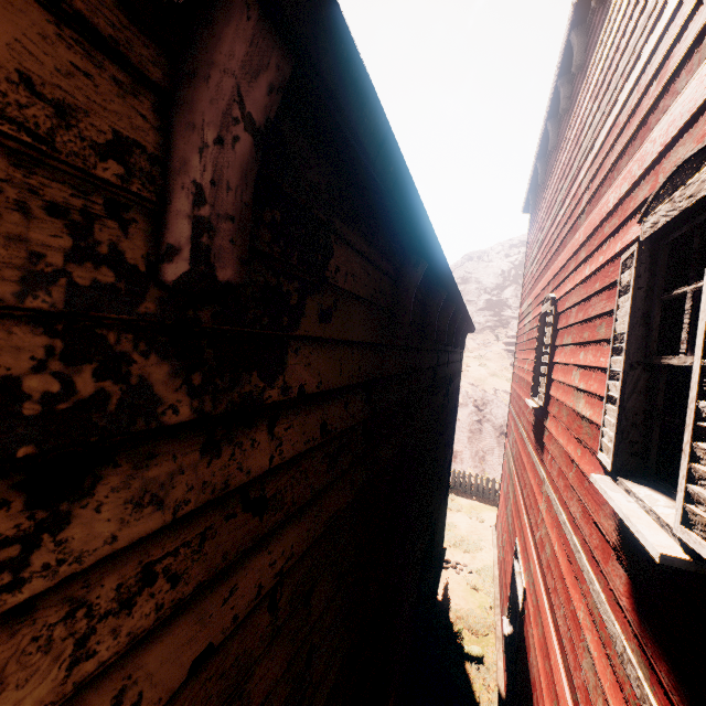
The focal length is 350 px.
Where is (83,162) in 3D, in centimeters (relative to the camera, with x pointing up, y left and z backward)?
(29, 40, -53)

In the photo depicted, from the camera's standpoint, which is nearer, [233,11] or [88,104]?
[88,104]

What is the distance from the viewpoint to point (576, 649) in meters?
2.58

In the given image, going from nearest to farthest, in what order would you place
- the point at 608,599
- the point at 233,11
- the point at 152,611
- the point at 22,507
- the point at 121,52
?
the point at 22,507 → the point at 121,52 → the point at 233,11 → the point at 152,611 → the point at 608,599

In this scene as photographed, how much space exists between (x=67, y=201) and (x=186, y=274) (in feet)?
0.63

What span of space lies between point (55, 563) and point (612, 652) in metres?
2.76

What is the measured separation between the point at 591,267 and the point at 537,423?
2.90 m

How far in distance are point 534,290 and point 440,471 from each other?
170 inches

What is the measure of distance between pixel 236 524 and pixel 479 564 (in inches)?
491

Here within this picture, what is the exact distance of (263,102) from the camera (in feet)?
2.33

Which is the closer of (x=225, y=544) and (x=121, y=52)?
(x=121, y=52)

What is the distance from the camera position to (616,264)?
8.70 ft

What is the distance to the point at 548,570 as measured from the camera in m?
3.71

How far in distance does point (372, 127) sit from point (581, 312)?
3.33 meters

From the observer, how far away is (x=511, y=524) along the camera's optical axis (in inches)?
290

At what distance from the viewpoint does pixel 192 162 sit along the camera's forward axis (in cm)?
64

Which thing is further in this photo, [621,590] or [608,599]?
[608,599]

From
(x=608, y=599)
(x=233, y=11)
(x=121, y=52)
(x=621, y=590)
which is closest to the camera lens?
(x=121, y=52)

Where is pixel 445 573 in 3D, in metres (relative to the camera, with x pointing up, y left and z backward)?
(-6.48, -2.71, -10.40)

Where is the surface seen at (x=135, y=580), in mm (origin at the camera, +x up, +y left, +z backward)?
(-452, 432, -700)

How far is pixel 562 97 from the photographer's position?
570 cm

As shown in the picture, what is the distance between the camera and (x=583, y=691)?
2.39m

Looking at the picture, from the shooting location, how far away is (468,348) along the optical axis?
3058 cm
